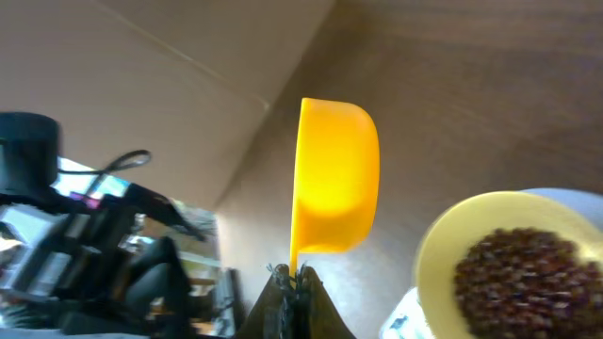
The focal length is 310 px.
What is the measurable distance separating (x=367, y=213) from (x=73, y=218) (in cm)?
28.6

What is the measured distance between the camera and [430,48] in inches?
18.07

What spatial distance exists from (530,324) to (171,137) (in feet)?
2.940

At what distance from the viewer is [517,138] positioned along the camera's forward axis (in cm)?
30.1

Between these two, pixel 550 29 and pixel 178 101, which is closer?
pixel 550 29

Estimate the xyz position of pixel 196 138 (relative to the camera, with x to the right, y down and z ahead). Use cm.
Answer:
(-30.9, -9.1, 92.1)

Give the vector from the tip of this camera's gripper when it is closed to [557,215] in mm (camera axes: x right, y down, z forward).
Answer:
(163, -6, 96)

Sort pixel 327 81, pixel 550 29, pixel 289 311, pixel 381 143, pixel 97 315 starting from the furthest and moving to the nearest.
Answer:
1. pixel 327 81
2. pixel 381 143
3. pixel 550 29
4. pixel 97 315
5. pixel 289 311

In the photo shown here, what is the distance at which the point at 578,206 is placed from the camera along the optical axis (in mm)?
212

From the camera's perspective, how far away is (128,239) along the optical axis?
0.975 feet

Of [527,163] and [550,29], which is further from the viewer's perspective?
[550,29]

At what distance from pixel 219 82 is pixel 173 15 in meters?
0.195

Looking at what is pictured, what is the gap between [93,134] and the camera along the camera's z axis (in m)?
0.831

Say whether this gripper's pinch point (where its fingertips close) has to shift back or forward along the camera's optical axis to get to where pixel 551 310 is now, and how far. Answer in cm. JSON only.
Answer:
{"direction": "forward", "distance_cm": 10.0}

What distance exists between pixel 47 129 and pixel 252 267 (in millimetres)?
462

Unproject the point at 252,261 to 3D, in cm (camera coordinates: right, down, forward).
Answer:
(-10.1, 19.9, 66.0)

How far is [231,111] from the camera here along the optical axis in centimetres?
91.2

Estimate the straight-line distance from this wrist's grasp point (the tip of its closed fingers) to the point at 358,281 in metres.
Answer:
0.332

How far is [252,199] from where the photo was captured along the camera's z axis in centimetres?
79.1

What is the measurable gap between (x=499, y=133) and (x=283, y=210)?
16.49 inches

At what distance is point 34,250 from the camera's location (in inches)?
8.67

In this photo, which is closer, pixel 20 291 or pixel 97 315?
pixel 20 291

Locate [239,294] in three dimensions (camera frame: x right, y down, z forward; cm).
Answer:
(-12.6, 26.8, 65.1)

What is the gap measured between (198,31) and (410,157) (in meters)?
0.661

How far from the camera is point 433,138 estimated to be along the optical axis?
38.7cm

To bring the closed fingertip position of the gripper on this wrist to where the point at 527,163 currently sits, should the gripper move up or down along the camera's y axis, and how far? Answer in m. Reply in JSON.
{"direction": "up", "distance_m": 0.040}

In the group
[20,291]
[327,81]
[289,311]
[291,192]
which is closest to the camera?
[289,311]
